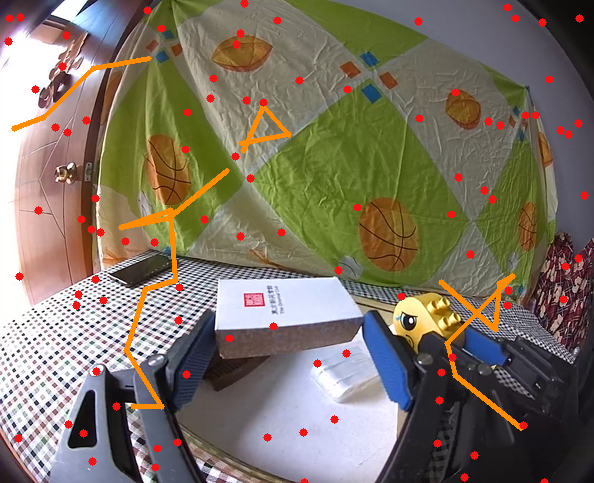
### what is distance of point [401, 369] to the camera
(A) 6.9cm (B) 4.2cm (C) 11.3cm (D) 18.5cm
A

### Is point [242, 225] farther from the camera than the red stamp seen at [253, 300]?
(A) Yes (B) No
A

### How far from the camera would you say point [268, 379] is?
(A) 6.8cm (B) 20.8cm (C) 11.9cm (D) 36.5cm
B

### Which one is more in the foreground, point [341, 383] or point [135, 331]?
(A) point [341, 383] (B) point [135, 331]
A

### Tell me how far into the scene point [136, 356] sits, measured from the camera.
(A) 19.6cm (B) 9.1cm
A

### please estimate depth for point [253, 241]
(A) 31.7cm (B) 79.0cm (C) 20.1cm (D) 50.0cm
D

